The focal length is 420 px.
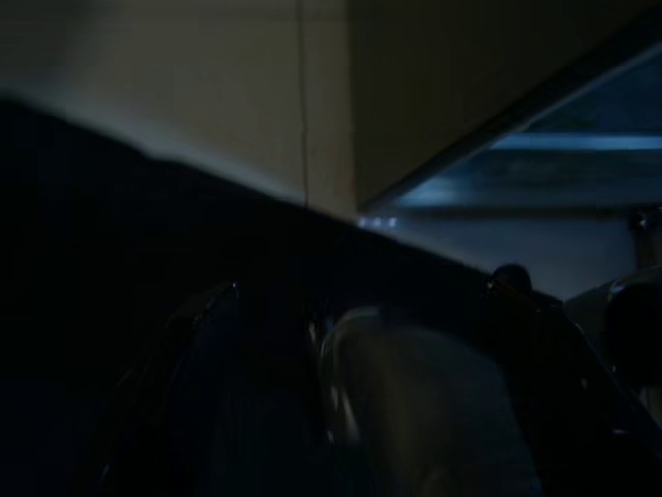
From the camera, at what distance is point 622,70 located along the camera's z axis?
7.94 inches

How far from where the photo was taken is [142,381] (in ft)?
0.230

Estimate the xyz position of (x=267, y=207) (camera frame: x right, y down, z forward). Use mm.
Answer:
(-107, -58, 653)

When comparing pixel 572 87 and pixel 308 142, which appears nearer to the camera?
pixel 572 87

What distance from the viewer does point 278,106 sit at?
68.6 cm

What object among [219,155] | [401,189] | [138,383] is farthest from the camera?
[219,155]

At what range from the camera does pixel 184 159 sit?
642mm

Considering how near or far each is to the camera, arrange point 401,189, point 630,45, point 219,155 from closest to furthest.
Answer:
point 630,45 < point 401,189 < point 219,155

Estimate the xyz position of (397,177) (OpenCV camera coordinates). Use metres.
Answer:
(0.069, -0.075, 0.466)

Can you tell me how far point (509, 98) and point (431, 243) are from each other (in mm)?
442

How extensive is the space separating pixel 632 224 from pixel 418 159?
62.7 cm

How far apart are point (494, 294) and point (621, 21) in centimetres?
15.5

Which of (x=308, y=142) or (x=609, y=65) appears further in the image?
(x=308, y=142)

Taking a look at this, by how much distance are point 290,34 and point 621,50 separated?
625 millimetres

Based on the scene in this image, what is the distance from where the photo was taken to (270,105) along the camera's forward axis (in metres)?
0.684

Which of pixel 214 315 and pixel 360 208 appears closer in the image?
pixel 214 315

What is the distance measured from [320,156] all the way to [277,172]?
0.247 ft

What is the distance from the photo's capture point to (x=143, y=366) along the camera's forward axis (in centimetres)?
7.4

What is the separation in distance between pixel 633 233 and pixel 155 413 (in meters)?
0.943

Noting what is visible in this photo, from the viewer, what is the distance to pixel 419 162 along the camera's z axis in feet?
1.313

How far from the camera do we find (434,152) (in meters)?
0.365

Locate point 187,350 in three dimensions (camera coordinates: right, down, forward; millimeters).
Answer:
(-27, 19, 75)

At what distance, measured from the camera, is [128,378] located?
7.2cm
